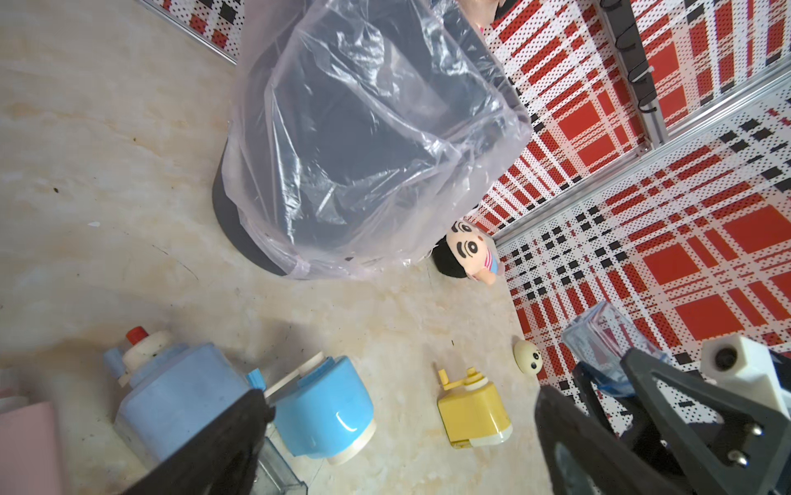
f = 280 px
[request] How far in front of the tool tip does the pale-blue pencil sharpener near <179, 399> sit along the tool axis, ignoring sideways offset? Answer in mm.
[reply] I'd say 44 millimeters.
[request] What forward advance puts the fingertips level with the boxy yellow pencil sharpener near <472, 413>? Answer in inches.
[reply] Still 6.9 inches.
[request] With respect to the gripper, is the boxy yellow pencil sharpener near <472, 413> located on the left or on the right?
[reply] For the boxy yellow pencil sharpener near <472, 413>, it's right.
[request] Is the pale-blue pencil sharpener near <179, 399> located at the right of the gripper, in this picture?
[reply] no
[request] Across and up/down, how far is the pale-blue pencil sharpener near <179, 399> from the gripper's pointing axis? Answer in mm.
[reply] The in-plane displacement from the gripper axis to the pale-blue pencil sharpener near <179, 399> amounts to 129 millimeters to the left and 60 millimeters down.
